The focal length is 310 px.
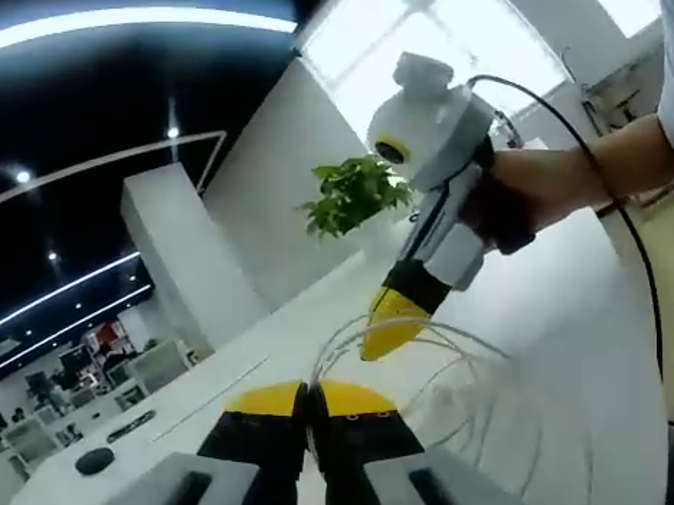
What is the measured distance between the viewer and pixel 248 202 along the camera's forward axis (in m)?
3.65

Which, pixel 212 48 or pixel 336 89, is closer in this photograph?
pixel 212 48

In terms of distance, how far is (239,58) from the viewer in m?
2.35

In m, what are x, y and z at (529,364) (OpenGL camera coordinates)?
(0.115, -0.066, -0.146)

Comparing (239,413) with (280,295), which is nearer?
(239,413)

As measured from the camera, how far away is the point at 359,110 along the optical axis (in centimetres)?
250.2

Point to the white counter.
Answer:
[245,360]

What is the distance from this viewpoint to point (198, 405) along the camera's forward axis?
1.469 feet

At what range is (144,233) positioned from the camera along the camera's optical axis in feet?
8.33

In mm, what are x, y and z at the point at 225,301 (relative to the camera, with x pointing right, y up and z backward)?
(-1058, -477, -2759)

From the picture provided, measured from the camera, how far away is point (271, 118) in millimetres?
2984

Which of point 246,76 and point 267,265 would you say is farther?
point 267,265

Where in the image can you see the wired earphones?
[487,347]

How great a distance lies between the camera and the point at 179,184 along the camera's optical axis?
281.9 cm

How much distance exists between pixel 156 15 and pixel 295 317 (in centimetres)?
184.5

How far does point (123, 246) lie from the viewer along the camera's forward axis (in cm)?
389.7

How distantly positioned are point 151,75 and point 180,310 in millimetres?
2214

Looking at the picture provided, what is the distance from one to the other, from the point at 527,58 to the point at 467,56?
0.49 m

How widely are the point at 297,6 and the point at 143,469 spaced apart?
10.082ft
